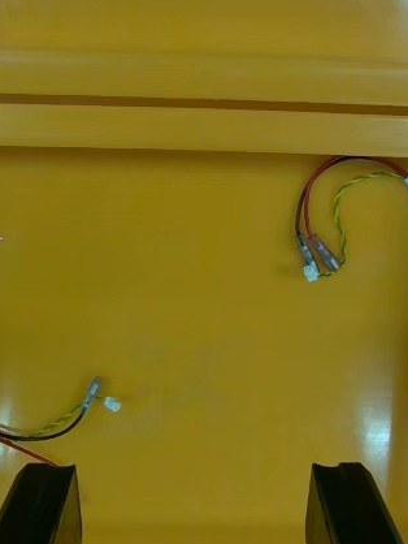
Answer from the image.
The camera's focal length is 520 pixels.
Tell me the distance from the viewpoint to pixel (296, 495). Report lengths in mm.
318 mm

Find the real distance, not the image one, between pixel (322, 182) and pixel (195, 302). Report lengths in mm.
90 mm

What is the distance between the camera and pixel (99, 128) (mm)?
180 mm

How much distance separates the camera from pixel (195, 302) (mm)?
275 mm

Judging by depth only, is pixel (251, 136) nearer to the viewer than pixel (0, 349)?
Yes

